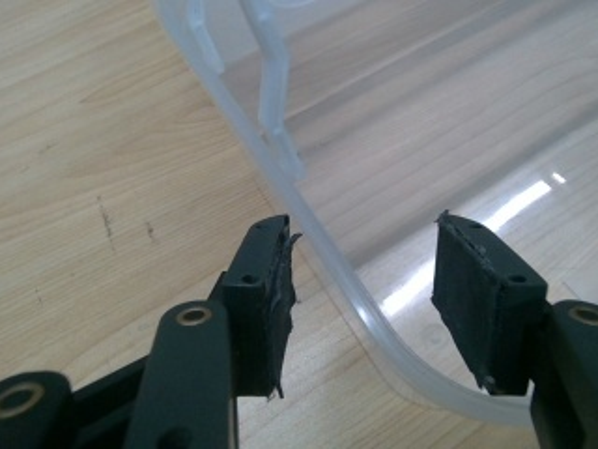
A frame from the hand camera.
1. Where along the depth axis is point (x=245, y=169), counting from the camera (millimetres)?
It's about 234 millimetres away.
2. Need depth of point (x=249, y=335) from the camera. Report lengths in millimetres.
Looks like 76 millimetres.
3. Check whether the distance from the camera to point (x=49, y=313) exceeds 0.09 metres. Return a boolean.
True
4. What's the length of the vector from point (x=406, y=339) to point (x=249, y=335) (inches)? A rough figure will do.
It comes to 5 inches.
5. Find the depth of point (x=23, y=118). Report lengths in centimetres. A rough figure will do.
I'd say 28 centimetres.
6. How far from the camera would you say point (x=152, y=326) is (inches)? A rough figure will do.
It's 8 inches away.
